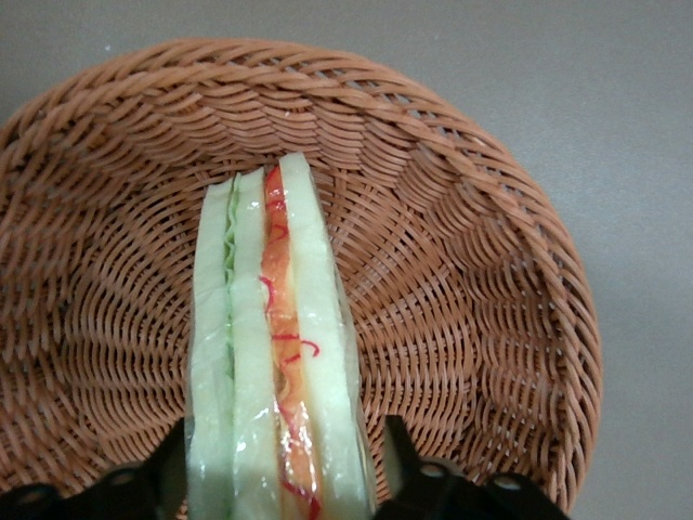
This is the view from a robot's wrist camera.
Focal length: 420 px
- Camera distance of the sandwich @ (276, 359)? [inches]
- I'd estimate 5.0 in.
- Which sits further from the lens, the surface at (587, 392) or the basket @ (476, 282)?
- The basket @ (476, 282) lies farther out.
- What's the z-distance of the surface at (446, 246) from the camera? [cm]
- Its depth is about 20.0 cm.
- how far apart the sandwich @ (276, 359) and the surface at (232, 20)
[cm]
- Around 16.2 cm.
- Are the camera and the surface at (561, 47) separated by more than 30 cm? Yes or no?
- no
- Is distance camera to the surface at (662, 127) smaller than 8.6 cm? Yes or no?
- no
